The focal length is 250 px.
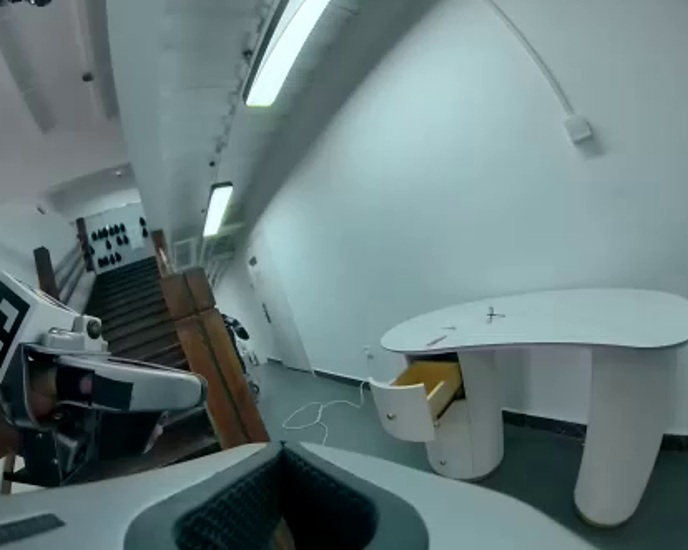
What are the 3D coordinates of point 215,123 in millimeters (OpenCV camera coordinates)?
(-979, -1292, 1783)

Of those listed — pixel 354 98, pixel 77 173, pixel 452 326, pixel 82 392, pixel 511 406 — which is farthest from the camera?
pixel 77 173

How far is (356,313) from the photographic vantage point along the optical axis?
2192mm

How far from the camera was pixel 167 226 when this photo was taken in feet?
8.254

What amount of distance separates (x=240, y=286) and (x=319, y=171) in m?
3.211

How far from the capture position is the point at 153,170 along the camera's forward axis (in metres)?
1.574

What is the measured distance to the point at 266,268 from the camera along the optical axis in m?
3.439

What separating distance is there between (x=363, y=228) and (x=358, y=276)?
1.302 ft

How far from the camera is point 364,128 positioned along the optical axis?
1620 millimetres

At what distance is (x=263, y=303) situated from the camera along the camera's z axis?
12.856ft

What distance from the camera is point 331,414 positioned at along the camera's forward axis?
2015mm

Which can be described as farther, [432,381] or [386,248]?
[386,248]

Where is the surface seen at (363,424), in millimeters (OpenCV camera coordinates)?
(190, 1147, 1752)

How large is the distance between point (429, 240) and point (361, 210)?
1.890ft

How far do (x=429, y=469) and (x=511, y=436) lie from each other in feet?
1.653

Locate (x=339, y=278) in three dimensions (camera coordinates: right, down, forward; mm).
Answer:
(-35, 28, 2255)

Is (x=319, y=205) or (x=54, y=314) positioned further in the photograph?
(x=319, y=205)

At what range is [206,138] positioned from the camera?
74.46 inches

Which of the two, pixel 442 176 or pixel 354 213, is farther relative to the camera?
pixel 354 213

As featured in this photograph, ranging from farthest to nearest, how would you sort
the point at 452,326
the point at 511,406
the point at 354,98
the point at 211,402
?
the point at 354,98, the point at 511,406, the point at 452,326, the point at 211,402

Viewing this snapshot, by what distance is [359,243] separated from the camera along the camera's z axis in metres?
1.956

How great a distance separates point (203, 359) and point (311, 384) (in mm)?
2383

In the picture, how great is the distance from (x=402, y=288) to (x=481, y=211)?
27.87 inches
